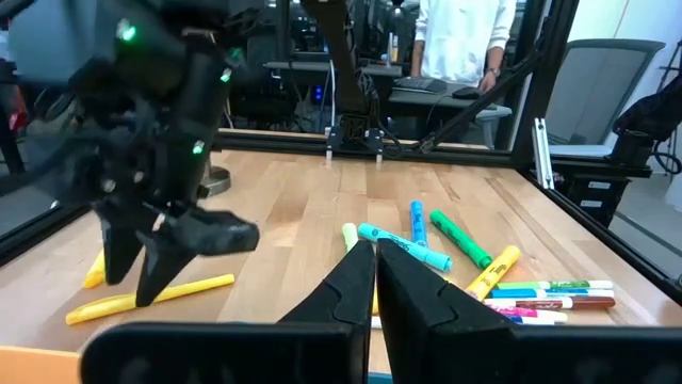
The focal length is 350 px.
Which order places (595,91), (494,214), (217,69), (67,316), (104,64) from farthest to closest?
(595,91)
(494,214)
(67,316)
(217,69)
(104,64)

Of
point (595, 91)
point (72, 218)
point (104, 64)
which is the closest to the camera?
point (104, 64)

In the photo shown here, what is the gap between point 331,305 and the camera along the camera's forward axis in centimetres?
6.4

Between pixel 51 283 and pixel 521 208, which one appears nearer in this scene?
pixel 51 283

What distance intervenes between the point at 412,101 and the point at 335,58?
78.6cm

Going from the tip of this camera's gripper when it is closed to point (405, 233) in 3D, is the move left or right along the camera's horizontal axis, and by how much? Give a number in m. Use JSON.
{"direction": "right", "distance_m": 0.074}

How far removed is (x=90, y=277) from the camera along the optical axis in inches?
13.33

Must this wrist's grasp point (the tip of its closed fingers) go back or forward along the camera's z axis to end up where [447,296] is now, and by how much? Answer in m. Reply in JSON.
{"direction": "back", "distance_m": 0.042}

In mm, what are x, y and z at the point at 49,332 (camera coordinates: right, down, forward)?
(-246, 114, 285)

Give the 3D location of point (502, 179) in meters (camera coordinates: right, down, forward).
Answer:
(0.321, -0.032, 0.697)

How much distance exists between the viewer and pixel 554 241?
0.48 metres

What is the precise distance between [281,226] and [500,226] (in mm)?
319

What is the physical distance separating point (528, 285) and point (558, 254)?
121mm

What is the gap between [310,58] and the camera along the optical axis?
1.27m

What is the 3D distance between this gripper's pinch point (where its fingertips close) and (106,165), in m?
0.19

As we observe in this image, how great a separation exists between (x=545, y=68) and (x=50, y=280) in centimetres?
82.8

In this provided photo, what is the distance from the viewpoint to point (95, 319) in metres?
0.30

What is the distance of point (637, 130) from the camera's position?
2.470 feet

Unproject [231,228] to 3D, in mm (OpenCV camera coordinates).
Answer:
(-77, 23, 235)

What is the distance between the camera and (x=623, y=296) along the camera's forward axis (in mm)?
380

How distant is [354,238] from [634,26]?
3.14 m

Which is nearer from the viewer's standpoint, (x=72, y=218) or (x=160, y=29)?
(x=160, y=29)

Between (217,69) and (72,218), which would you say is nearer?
(217,69)

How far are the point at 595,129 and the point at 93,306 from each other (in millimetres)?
1392

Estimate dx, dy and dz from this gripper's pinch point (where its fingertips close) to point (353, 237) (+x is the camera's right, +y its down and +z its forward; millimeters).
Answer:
(1, 34, 329)

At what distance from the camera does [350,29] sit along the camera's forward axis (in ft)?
1.73

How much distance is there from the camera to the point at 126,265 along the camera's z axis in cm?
30.7
